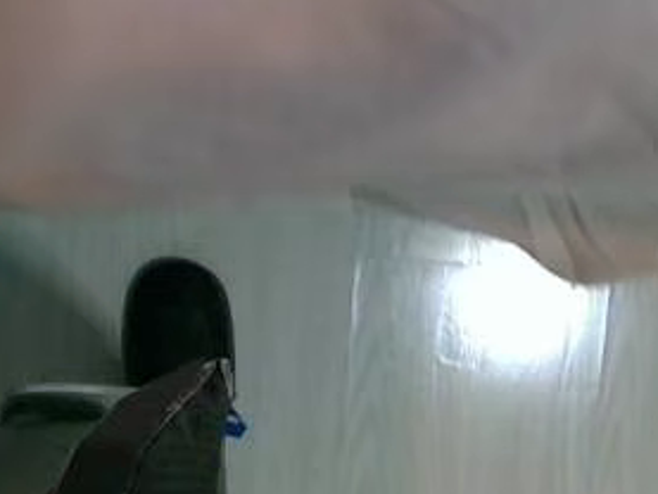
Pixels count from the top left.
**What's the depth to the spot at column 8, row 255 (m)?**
0.607 meters

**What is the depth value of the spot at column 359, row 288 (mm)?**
649 millimeters

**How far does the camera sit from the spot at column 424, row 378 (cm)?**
65.6 centimeters

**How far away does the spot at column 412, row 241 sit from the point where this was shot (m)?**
0.643 meters

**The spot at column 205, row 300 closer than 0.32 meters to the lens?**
no

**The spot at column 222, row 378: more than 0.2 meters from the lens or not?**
no

